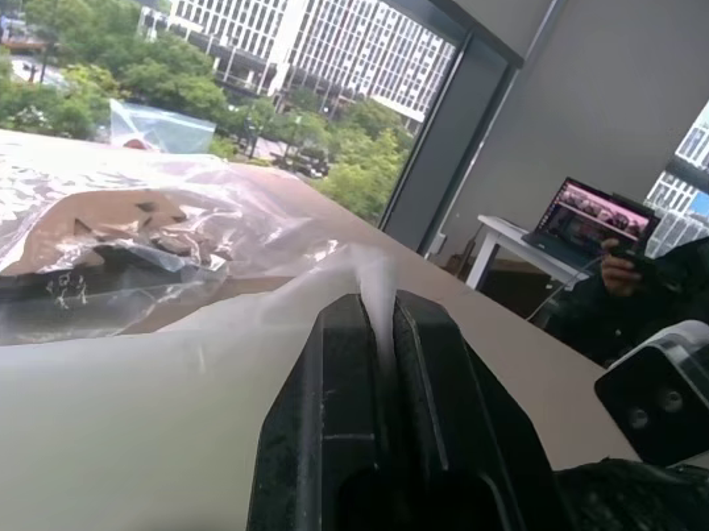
how far away is the surface at (687, 457) from the surface at (58, 200)
[metres] Answer in JSON.
Answer: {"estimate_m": 0.341}
Any idea how far the surface at (448, 407) is from the surface at (87, 315)? [metres] Answer in JSON.
Answer: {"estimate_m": 0.262}
How much distance lies between the surface at (667, 385) and the surface at (336, 369), point to point? [metres] Answer in JSON.
Answer: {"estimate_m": 0.146}
